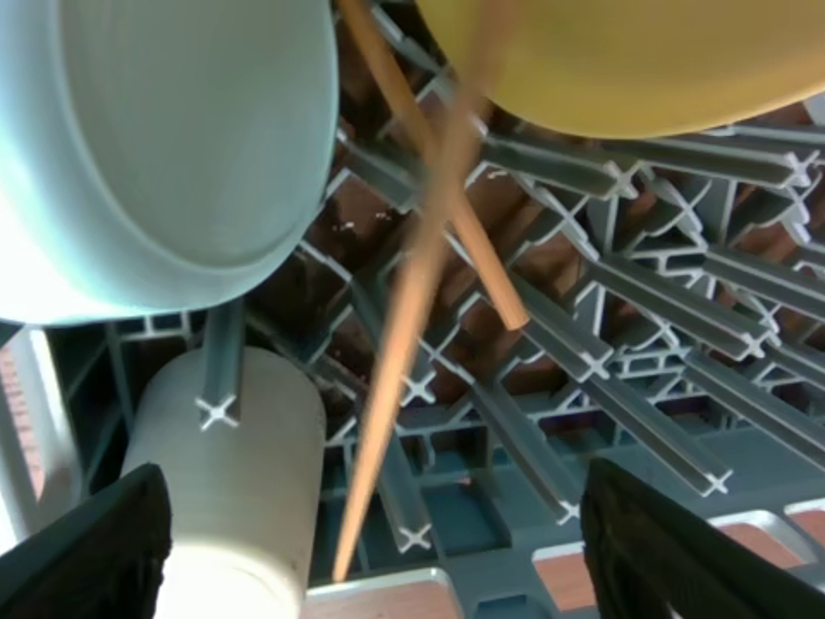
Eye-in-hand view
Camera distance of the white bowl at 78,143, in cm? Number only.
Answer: 8.5
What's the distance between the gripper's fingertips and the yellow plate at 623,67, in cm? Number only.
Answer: 10.4
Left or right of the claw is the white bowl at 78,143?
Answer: left
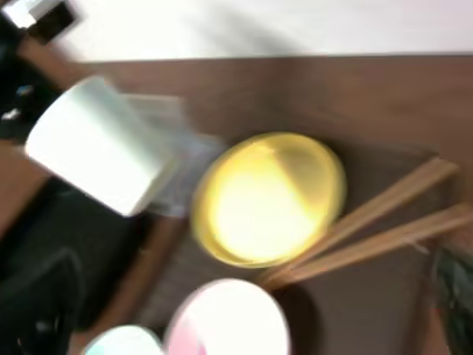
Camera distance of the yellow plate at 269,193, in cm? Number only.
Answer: 47.6
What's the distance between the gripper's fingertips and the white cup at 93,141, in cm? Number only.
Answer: 18.5
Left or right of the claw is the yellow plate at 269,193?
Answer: right
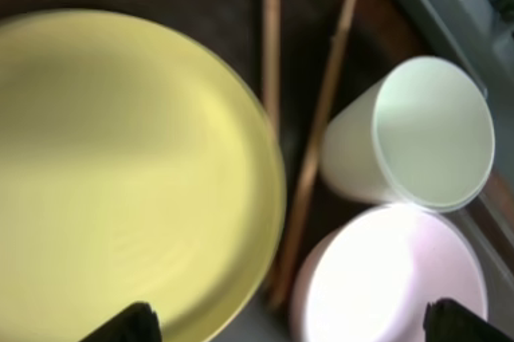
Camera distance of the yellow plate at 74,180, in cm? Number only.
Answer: 23.0
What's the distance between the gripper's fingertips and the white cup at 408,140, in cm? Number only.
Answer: 18.9
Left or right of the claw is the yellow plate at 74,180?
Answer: left
